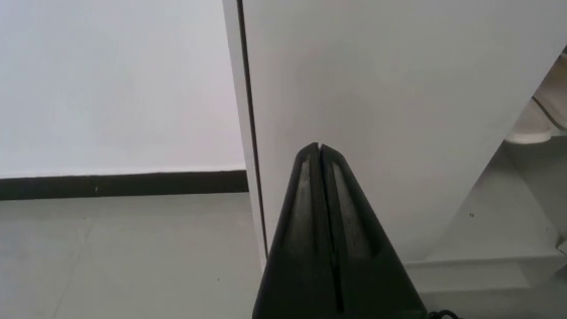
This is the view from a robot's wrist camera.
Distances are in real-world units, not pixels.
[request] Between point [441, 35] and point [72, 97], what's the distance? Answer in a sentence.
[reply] From point [441, 35] to point [72, 97] it is 0.681 m.
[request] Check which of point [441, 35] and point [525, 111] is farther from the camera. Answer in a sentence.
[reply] Between point [525, 111] and point [441, 35], the one that lies farther from the camera is point [525, 111].
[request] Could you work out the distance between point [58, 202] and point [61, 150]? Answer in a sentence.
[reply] The straight-line distance between point [58, 202] and point [61, 150] is 0.181 m.
